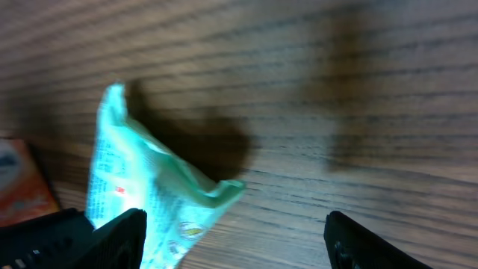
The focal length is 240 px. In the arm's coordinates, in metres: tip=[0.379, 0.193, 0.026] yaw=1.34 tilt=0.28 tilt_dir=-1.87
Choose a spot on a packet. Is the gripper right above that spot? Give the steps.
Packet: pixel (143, 178)
Going straight down, the gripper lands at: (254, 177)
Gap right in the picture ≈ -0.045 m
Gap up in the picture ≈ 0.008 m
Picture right, in the arm's axes = (cos(yaw), sin(yaw)) = (cos(1.34), sin(1.34)) = (0.229, 0.973)
Picture up, in the arm's axes = (-sin(yaw), cos(yaw)) = (-0.973, 0.229)
Move = gap right * picture right + gap up * picture up = -0.045 * (0.229, 0.973) + 0.008 * (-0.973, 0.229) = (-0.018, -0.042) m
New position = tip + move = (0.379, 0.193) + (-0.018, -0.042) = (0.361, 0.151) m
Length of the move = sqrt((-0.018)^2 + (-0.042)^2) = 0.046 m
Lined up (within 0.02 m)? 0.046 >= 0.02, so no
